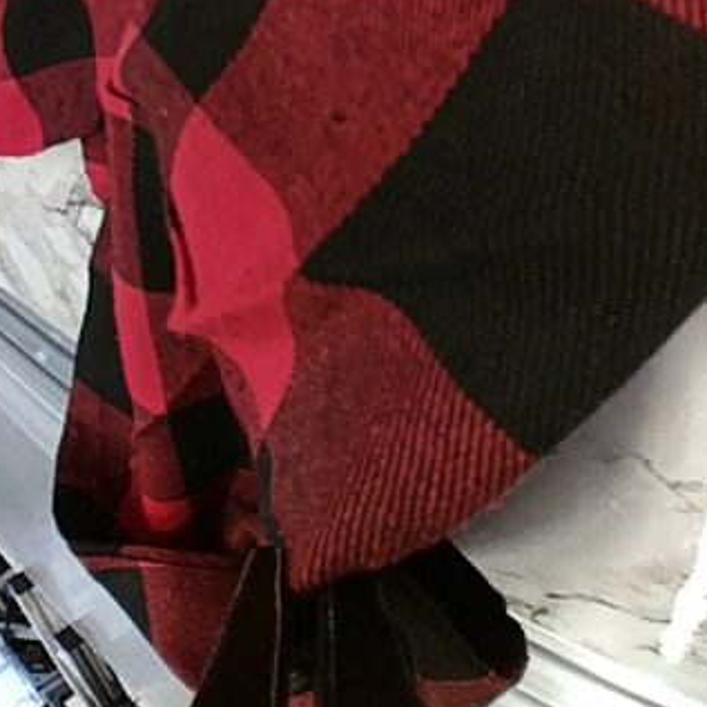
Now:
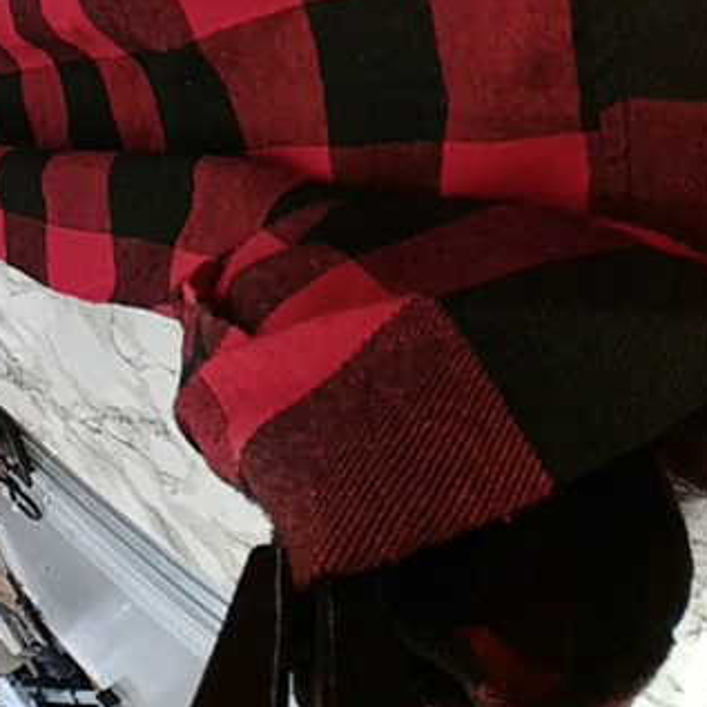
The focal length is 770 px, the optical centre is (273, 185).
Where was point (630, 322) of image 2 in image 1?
on the gripper
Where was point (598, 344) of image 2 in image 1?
on the gripper
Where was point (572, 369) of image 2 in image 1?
on the gripper
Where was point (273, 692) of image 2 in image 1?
on the gripper
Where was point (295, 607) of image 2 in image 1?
on the gripper
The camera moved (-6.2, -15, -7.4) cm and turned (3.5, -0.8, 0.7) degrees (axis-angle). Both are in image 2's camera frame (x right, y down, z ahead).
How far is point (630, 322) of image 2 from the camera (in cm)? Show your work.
Match in image 1: it moves with the camera, so can't triangulate
Estimated depth ≈ 9.9 cm
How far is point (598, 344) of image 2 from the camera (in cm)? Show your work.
Match in image 1: it moves with the camera, so can't triangulate
Estimated depth ≈ 9.7 cm
